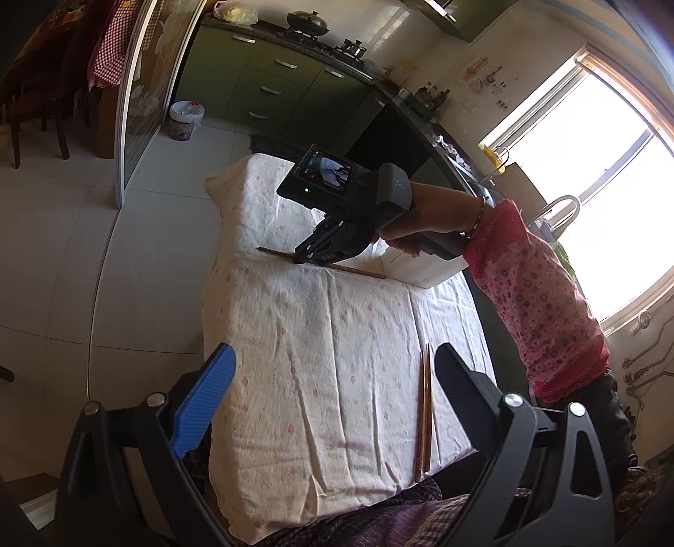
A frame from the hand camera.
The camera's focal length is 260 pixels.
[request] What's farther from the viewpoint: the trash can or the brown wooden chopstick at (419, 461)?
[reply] the trash can
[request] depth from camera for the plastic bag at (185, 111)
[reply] 1.212 m
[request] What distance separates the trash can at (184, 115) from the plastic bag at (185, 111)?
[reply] 0.114 m
